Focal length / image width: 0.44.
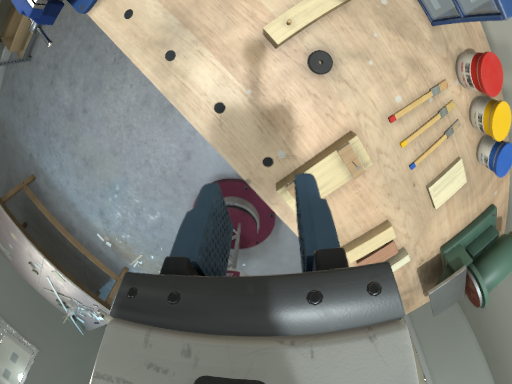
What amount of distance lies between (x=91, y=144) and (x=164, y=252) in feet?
3.44

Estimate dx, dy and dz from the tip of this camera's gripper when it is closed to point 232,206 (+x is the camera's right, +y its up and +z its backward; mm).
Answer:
(-141, -78, -1175)

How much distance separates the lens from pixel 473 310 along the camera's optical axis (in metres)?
1.01

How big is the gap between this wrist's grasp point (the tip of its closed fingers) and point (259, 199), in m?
1.26

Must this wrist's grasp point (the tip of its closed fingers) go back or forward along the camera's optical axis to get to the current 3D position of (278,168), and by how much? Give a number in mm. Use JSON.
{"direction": "forward", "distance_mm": 248}

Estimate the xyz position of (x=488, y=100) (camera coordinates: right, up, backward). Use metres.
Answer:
(0.452, 0.178, -0.238)

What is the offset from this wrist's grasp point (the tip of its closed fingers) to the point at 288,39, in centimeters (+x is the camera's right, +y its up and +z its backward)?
(4.3, 22.3, -13.3)

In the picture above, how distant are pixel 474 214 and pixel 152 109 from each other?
1.54 m

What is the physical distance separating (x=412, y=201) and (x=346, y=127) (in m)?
0.24

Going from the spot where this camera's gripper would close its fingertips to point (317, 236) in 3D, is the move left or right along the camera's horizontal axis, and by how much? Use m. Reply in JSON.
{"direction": "right", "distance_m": 0.020}

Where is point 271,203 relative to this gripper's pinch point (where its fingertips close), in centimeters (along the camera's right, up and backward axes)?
(2.6, -1.4, -28.3)

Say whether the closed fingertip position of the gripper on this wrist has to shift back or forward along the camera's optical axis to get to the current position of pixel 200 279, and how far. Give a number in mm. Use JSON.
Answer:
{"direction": "back", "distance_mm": 64}

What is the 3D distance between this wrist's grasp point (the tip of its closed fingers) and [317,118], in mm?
255

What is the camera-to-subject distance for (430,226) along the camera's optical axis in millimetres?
434

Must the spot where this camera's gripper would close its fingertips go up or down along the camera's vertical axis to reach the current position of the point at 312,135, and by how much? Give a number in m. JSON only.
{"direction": "up", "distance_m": 0.099}

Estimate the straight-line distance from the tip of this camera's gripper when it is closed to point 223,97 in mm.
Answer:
250

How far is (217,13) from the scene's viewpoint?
0.837ft

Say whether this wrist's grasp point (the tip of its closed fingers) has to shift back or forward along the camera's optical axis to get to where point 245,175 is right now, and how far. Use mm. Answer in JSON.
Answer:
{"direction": "forward", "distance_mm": 256}

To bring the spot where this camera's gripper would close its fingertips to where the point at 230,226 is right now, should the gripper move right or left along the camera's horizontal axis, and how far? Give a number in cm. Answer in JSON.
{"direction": "left", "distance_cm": 1.9}

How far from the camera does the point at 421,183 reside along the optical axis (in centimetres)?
37.9
